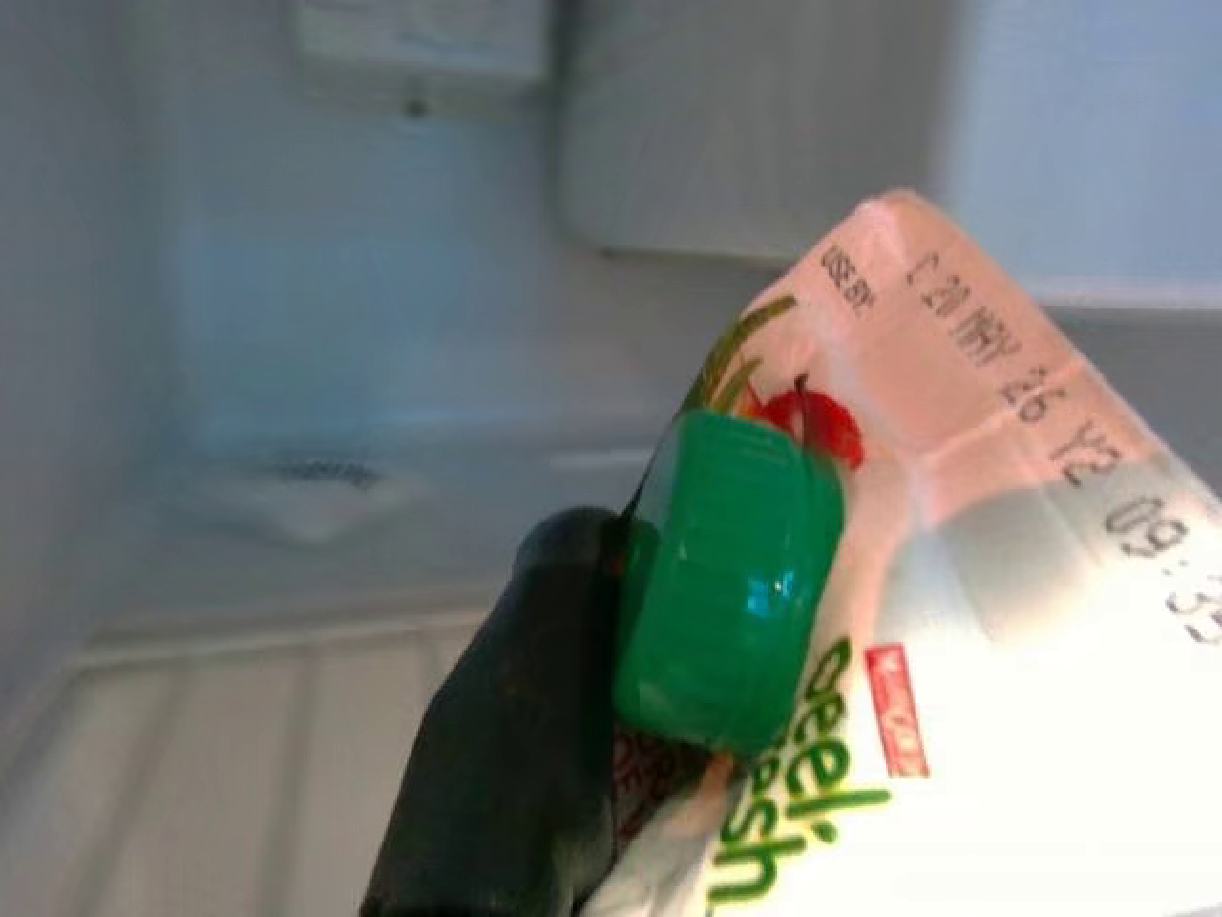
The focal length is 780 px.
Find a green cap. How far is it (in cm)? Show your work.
Pixel: (737, 583)
Edge pixels: (676, 741), (763, 423)
Apparent span = sqrt((763 - 676)^2 + (741 - 423)^2) = 330 px
Actual span ≈ 2.6 cm
Depth = focal length * actual span / apparent span = 780 * 2.6 / 330 = 6.1 cm
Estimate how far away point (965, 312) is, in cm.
6.8
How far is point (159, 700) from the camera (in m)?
0.191
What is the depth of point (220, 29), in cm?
25.8
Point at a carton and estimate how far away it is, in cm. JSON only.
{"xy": [955, 575], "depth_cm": 5.8}
